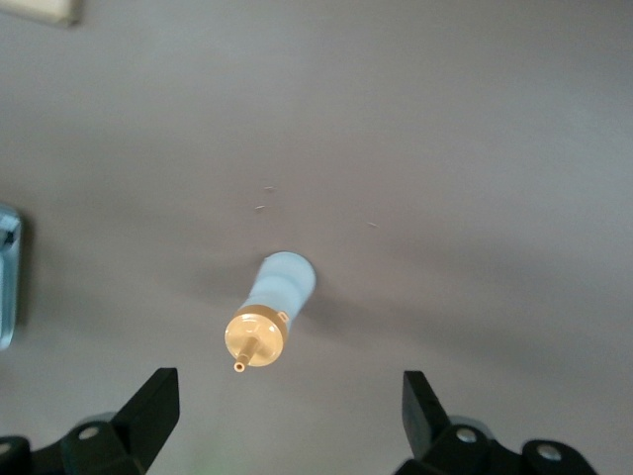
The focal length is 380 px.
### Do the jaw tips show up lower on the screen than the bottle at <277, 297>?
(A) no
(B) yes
(B)

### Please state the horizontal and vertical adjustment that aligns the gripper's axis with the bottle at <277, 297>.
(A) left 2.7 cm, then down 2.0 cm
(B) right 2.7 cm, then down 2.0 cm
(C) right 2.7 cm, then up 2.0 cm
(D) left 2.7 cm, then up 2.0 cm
(A)

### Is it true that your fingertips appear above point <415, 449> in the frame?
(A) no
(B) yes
(B)

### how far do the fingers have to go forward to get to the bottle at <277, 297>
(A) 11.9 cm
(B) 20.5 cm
(B)

